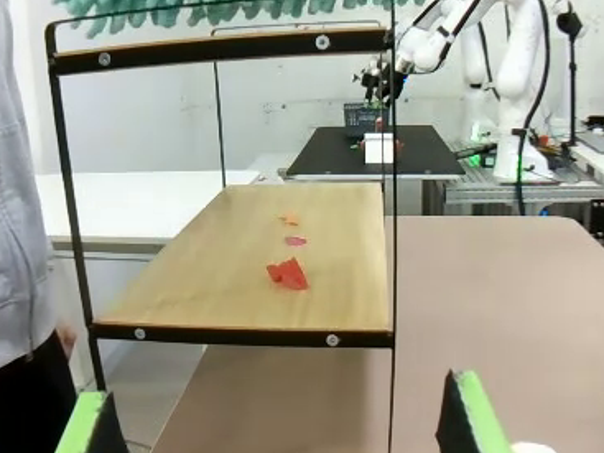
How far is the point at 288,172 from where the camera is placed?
80.44 inches

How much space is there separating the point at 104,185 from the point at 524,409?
129.5 cm

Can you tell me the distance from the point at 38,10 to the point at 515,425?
194.5cm

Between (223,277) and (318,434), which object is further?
(318,434)

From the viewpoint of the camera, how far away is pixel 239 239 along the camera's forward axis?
541 millimetres

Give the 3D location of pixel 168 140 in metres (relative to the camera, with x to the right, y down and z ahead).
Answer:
(-0.730, -0.473, 3.206)

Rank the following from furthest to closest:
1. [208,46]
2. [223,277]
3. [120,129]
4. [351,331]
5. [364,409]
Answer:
[120,129] → [364,409] → [223,277] → [351,331] → [208,46]

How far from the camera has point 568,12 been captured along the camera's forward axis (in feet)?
6.924

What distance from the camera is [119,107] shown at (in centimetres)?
254.8

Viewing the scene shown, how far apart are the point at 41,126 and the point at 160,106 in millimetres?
1240

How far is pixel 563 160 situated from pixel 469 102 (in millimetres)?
712

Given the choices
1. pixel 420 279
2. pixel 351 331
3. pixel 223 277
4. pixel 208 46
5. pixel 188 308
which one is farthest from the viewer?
pixel 420 279

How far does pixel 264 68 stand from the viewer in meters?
3.523

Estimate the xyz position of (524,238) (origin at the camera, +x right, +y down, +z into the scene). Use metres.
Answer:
(0.393, 0.021, 1.005)

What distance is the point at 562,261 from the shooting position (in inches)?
35.34

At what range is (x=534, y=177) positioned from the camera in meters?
1.972

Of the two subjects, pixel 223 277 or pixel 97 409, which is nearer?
pixel 97 409

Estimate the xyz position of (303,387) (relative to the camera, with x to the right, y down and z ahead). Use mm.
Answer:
(4, 165, 597)

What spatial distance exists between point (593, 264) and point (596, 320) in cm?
20.6

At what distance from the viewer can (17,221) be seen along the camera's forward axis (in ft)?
2.071

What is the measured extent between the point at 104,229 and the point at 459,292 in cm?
71.5

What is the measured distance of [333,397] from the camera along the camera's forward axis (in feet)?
1.888

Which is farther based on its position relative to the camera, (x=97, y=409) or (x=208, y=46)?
(x=208, y=46)
